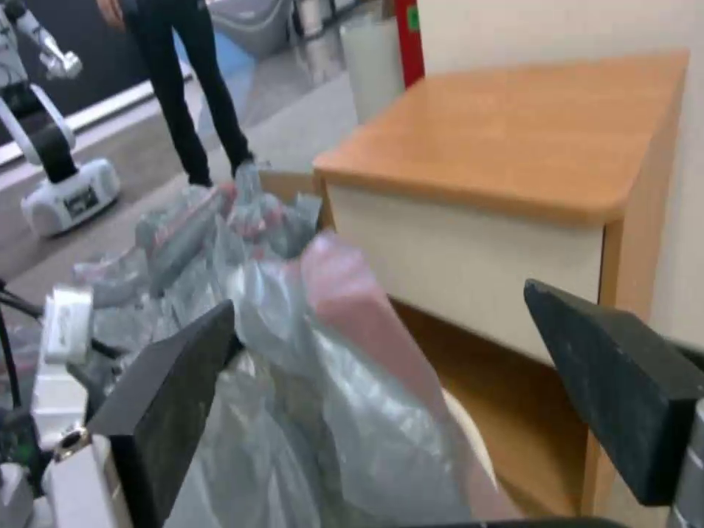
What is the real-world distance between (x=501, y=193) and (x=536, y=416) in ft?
1.251

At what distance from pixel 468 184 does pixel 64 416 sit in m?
0.421

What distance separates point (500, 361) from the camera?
69.9cm

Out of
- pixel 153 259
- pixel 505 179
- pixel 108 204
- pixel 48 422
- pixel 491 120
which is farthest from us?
pixel 108 204

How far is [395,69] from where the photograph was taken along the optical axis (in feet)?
3.617

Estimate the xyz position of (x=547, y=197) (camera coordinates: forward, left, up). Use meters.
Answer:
(0.343, -0.188, 0.048)

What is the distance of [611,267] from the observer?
0.339 meters

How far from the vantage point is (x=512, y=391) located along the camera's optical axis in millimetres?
652

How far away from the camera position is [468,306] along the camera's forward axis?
0.493 m

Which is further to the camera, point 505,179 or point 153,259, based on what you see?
point 153,259

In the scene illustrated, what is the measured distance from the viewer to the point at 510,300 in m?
0.438

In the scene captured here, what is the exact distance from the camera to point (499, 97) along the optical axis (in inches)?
21.27

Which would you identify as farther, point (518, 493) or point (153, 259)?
point (153, 259)

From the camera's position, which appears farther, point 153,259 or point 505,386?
point 153,259

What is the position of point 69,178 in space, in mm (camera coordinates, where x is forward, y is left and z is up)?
(2048, 1619, 368)

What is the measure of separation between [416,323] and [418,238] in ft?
1.155

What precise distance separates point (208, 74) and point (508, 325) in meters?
1.701

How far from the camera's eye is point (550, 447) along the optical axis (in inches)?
22.54

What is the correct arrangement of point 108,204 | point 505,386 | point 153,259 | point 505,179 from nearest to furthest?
point 505,179 → point 505,386 → point 153,259 → point 108,204

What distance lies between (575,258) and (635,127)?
13.4 cm

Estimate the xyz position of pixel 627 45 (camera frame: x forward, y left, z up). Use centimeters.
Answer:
(54.6, -42.3, 25.2)

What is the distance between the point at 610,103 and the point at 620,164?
4.96 inches

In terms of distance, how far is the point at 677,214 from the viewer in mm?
598
